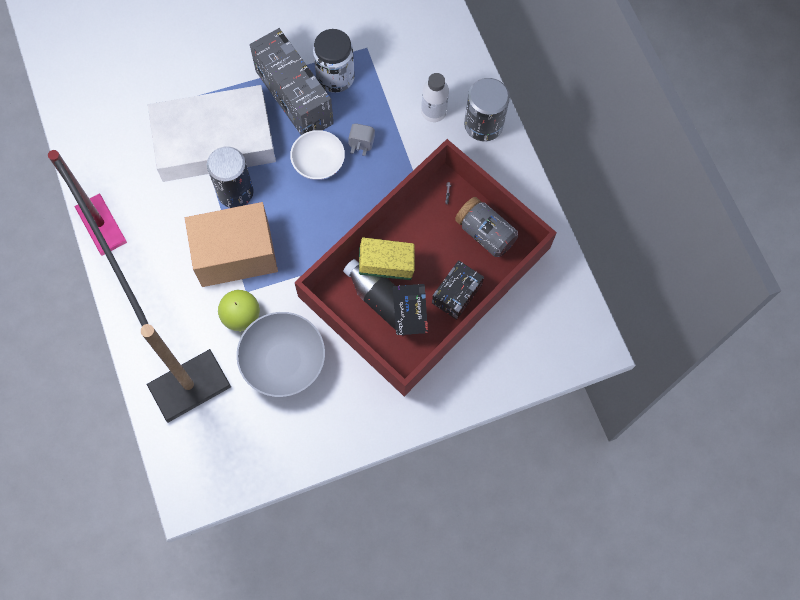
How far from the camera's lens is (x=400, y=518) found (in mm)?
2597

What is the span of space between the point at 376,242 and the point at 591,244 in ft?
2.305

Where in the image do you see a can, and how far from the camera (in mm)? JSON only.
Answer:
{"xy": [230, 177], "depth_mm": 1724}

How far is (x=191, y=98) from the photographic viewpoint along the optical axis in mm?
1848

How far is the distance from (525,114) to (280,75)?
0.776 m

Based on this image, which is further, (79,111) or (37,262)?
(37,262)

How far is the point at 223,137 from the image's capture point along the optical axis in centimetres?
182.3

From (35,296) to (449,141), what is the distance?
1487mm

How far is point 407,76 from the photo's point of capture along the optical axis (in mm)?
1931

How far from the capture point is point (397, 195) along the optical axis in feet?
5.861

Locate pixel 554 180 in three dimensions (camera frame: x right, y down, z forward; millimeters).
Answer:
(361, -279, 2361)

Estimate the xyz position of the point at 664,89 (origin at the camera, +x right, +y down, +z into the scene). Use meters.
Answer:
(0.434, -0.346, 1.661)

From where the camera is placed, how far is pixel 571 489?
2627mm

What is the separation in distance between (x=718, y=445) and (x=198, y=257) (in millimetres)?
1588

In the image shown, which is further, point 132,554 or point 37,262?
point 37,262

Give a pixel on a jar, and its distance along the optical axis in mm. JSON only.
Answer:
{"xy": [486, 227], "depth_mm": 1766}

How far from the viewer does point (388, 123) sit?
1.898m

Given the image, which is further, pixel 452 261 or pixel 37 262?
pixel 37 262

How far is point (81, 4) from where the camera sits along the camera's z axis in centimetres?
197.4
